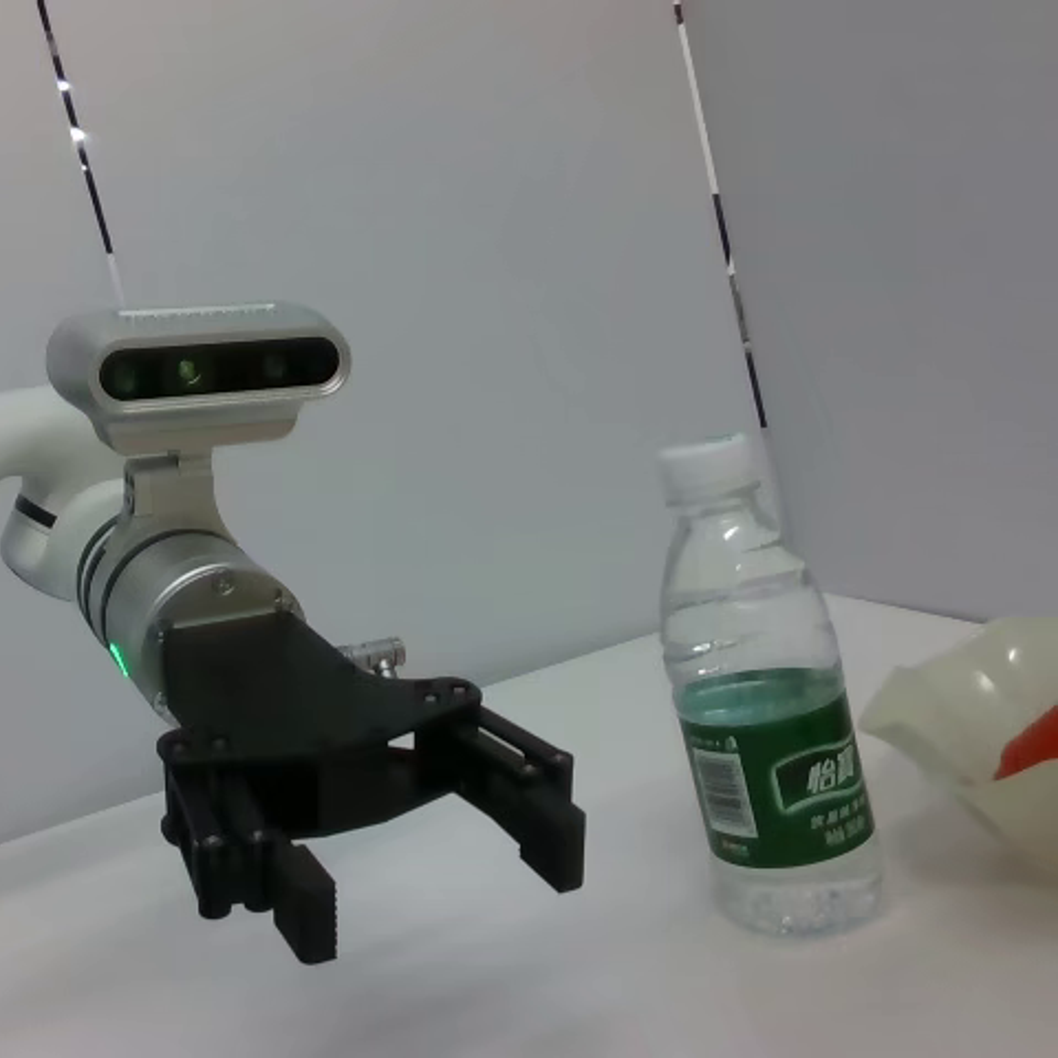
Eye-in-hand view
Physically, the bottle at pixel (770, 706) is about 18 centimetres in length.
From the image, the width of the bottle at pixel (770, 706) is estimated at 6 centimetres.
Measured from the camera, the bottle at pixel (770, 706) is 47 centimetres away.
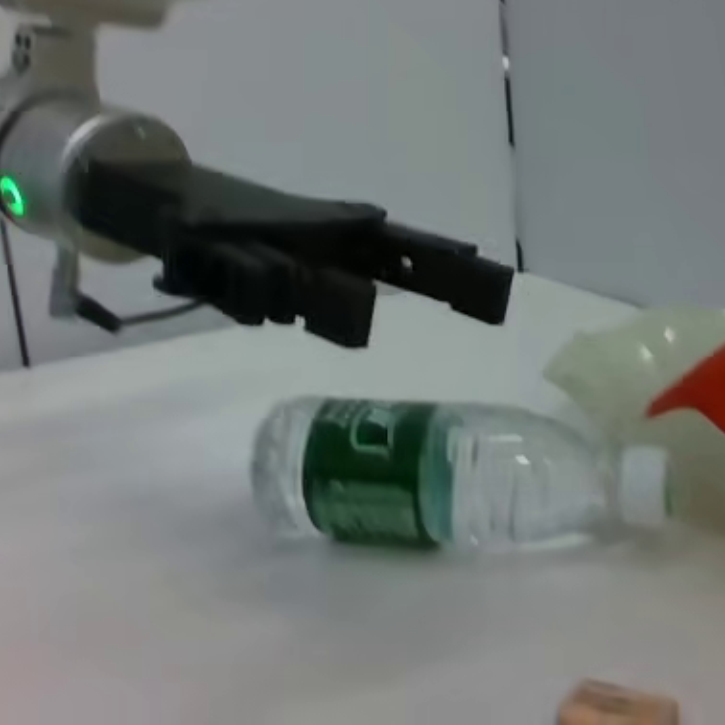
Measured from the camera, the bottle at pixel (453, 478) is 47 centimetres away.
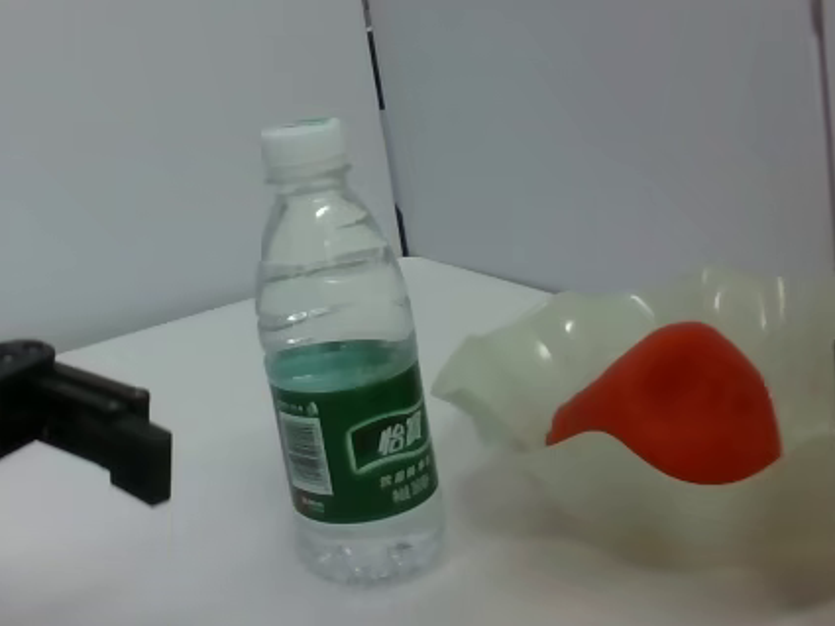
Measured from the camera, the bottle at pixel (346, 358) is 44 centimetres away.
